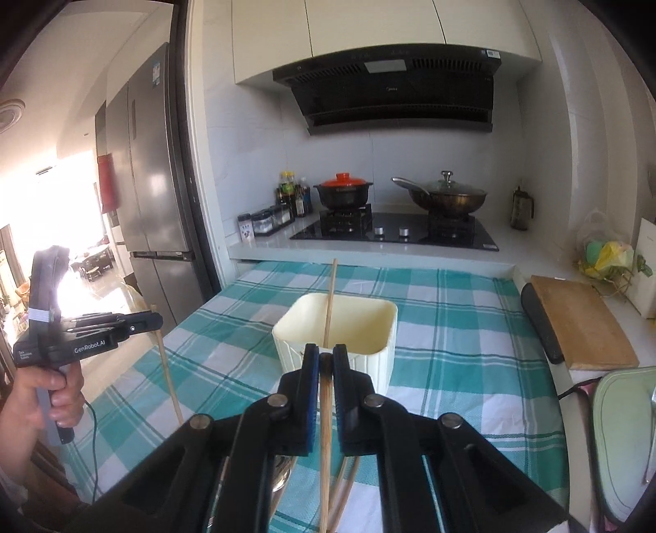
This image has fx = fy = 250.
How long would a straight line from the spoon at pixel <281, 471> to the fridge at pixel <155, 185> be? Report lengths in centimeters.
119.6 centimeters
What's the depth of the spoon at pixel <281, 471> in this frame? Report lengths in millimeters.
245 millimeters
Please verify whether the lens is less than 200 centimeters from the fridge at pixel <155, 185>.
Yes
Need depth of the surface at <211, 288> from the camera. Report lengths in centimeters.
101.9 centimeters
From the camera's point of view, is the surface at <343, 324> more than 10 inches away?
Yes
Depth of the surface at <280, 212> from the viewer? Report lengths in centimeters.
111.5 centimeters
